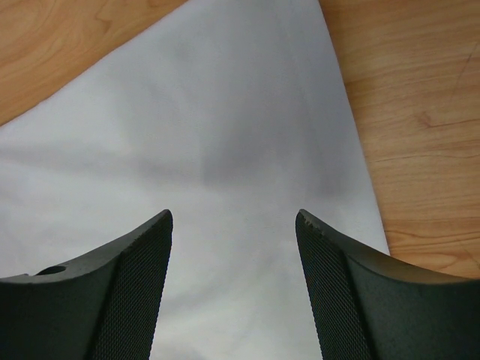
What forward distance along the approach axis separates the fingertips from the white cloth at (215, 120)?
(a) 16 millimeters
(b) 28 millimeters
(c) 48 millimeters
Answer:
c
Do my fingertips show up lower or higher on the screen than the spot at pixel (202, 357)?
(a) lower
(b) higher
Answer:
b
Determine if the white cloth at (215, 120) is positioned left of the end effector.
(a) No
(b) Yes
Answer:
b
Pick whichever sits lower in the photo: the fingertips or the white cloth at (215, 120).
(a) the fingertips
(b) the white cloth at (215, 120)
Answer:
a
